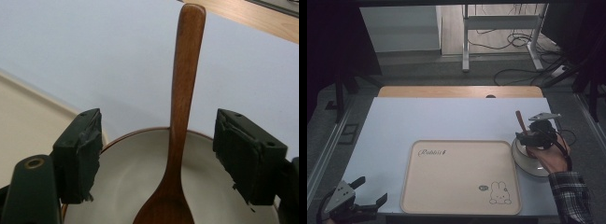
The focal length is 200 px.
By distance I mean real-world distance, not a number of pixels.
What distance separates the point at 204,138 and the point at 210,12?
260 millimetres

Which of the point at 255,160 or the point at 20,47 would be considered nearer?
the point at 255,160

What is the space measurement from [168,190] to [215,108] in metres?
0.150

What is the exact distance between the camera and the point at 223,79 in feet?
0.816

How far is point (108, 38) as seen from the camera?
260 millimetres

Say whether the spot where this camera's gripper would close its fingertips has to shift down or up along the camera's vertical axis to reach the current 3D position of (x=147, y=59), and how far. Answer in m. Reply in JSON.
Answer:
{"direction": "up", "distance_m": 0.072}

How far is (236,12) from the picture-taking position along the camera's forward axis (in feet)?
1.126

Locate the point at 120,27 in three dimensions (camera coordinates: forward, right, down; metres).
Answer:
(0.272, -0.040, -0.114)

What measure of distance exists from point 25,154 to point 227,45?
10.62 inches

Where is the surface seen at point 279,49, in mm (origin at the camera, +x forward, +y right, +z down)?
(280, 174, -84)

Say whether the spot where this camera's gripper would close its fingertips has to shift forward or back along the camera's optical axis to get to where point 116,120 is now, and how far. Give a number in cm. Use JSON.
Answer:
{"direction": "forward", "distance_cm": 9.6}

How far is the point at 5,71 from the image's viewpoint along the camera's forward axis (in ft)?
0.722

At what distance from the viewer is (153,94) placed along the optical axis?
0.228 metres

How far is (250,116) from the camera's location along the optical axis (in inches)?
9.00

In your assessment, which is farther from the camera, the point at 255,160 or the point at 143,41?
the point at 143,41

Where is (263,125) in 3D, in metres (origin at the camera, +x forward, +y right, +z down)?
(0.226, 0.123, 0.015)

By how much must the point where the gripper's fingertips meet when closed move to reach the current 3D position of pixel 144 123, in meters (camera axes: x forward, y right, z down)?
(0.098, -0.009, 0.006)

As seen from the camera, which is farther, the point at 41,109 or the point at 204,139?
the point at 41,109

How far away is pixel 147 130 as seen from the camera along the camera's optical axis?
10.7 centimetres

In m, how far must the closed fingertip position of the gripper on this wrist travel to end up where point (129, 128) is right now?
0.097

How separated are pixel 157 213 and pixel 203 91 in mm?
166

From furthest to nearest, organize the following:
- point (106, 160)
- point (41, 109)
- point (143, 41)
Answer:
point (143, 41), point (41, 109), point (106, 160)

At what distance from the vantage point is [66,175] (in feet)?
0.219

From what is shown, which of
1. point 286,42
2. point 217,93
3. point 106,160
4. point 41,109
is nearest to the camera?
point 106,160

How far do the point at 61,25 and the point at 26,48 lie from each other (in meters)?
0.054

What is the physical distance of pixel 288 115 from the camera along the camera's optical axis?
0.769 ft

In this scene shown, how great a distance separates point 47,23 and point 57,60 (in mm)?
67
